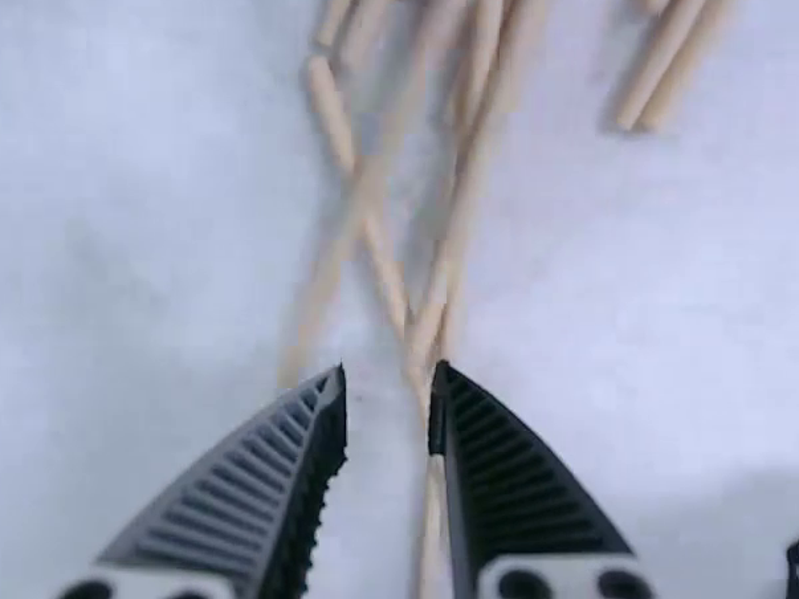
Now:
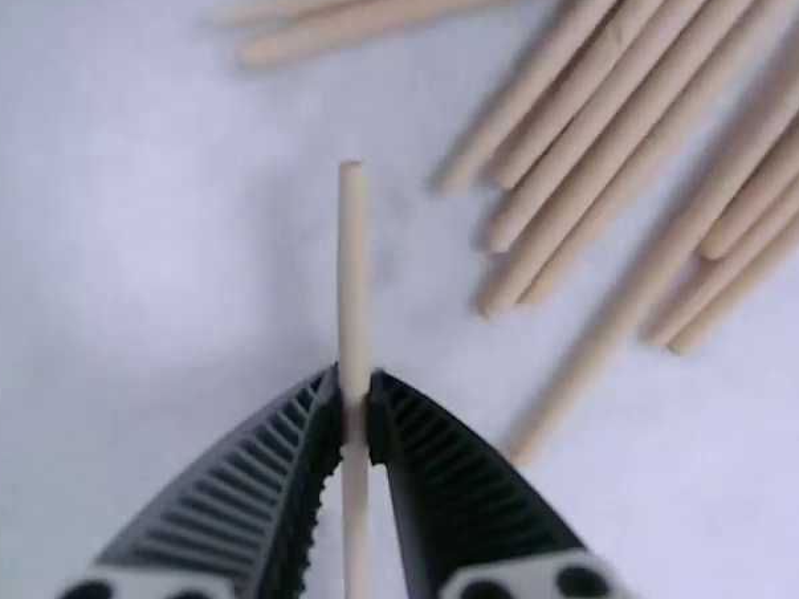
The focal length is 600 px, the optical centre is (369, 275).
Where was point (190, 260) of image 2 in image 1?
[177, 133]
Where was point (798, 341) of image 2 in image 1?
[781, 105]
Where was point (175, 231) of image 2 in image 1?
[159, 107]
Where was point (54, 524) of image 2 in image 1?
[119, 421]
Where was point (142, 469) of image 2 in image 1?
[180, 352]
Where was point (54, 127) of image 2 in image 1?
[49, 32]
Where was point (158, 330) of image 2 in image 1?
[165, 208]
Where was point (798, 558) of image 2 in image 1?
out of view
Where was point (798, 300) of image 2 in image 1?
[766, 58]
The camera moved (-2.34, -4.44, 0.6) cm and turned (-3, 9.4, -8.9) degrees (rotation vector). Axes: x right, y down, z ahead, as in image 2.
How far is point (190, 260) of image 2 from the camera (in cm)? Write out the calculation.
Match in image 1: (177, 133)
Lens distortion: small
With the camera's turn undone = (177, 133) rotated by (3, -9.4, 8.9) degrees = (87, 50)
Parallax in y = 50 - 260 = -210 px
Pixels from centre = 50 - 275 = -225 px
Depth = (focal length · move down - pixels from centre · move ahead) / parallax = (600 · (-4.44) - (-225) · 0.6) / (-210) = (-2664 - (-135)) / (-210) = -2529 / (-210) = 12.0 cm
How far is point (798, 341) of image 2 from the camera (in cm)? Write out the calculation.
Match in image 1: (781, 105)
Lens distortion: small
With the camera's turn undone = (781, 105) rotated by (3, -9.4, 8.9) degrees = (675, 142)
Parallax in y = 142 - 341 = -199 px
Pixels from centre = 142 - 275 = -133 px
Depth = (focal length · move down - pixels from centre · move ahead) / parallax = (600 · (-4.44) - (-133) · 0.6) / (-199) = (-2664 - (-79.8)) / (-199) = -2584.2 / (-199) = 13.0 cm
